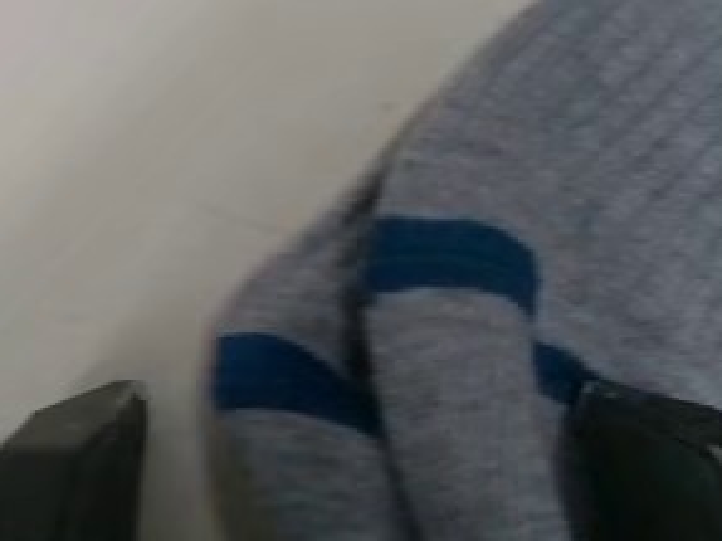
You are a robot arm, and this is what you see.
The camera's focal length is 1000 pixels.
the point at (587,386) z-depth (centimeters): 9.0
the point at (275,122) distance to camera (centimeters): 11.4
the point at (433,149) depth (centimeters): 9.9
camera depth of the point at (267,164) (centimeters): 11.1
